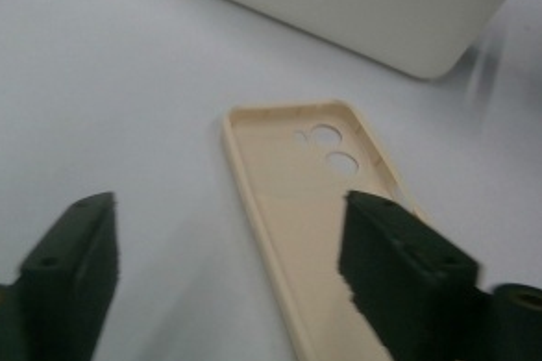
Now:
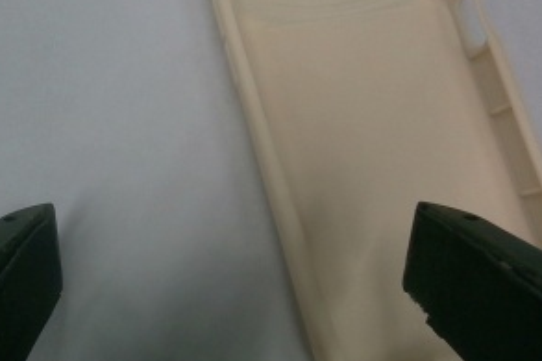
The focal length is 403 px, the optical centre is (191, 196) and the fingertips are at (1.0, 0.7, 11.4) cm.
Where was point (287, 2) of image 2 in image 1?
[284, 186]
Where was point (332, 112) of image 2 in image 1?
[318, 252]
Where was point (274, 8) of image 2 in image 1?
[276, 189]
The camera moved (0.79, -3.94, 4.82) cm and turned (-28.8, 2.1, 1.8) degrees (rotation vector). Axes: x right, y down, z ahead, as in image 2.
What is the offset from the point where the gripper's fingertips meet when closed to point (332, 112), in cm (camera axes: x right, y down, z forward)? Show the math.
Same point in image 1: (318, 252)
Lens distortion: small
With the camera's turn undone = (318, 252) rotated by (28.8, -2.1, -1.8) degrees = (307, 39)
Shift in y = 39 − 112 = -73 px
Pixels from centre = 39 − 196 = -157 px
Depth = (focal length × move down − pixels from centre × move ahead) ÷ shift = (403 × (-3.94) − (-157) × 4.82) ÷ (-73) = (-1587.82 − (-756.74)) ÷ (-73) = -831.08 ÷ (-73) = 11.4 cm
Right of the camera = (x − centre x) × depth ÷ focal length = (332 − 191) × 11.4 ÷ 403 = 4.0 cm
Down from the camera = (y − centre y) × depth ÷ focal length = (112 − 196) × 11.4 ÷ 403 = -2.4 cm
From the fingertips = (right, down, depth) − fingertips = (4.0, -2.4, 11.4) − (1.0, 0.7, 11.4) = (3.0, -3.1, 0.0) cm
Is that point where the fingertips would close? no
